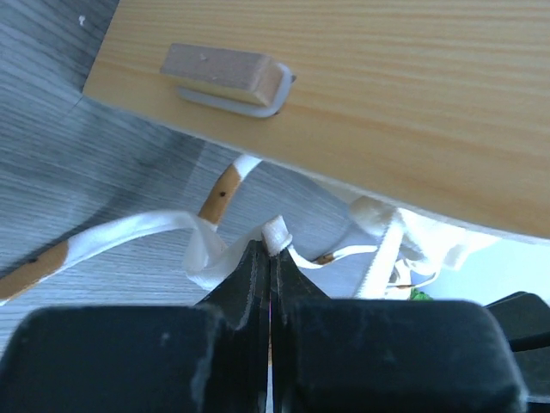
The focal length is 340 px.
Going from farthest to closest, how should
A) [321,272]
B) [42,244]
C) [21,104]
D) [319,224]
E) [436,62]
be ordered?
1. [321,272]
2. [319,224]
3. [42,244]
4. [21,104]
5. [436,62]

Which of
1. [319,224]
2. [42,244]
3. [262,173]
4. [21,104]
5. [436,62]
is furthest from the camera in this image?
[319,224]

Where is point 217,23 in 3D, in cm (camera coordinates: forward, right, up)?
(9.8, -1.7, 5.4)

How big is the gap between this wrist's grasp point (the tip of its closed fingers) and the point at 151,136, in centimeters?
7.8

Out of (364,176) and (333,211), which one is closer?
(364,176)

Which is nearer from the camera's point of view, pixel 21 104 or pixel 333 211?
pixel 21 104

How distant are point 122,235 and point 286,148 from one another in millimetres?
112

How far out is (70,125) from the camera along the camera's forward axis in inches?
5.15

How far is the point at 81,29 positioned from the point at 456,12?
0.409 ft

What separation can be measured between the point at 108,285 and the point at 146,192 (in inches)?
2.01

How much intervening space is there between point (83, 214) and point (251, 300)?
0.104 metres

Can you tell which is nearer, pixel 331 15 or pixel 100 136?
pixel 331 15

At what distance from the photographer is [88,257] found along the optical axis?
5.93 inches

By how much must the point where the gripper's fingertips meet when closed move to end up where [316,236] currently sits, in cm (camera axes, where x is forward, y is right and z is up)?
(20.5, 4.6, -1.1)

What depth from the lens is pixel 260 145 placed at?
0.083 meters

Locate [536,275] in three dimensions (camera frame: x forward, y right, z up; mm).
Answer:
(715, 559, -144)

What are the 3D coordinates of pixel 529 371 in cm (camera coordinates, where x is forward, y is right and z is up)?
(13.5, 10.3, -6.6)

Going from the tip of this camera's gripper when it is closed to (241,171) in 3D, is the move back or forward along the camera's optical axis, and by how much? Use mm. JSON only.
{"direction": "forward", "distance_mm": 28}

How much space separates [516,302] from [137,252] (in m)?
0.193

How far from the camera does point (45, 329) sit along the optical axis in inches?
1.28

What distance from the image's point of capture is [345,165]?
2.79 inches

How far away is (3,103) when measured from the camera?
0.112 meters

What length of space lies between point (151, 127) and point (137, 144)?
0.035ft

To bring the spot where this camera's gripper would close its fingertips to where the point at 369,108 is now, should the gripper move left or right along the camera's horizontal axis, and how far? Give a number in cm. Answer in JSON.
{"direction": "right", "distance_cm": 2.3}

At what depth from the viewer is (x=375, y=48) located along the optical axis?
0.236 feet

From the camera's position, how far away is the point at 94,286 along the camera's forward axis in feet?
0.537

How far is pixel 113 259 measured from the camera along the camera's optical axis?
168mm
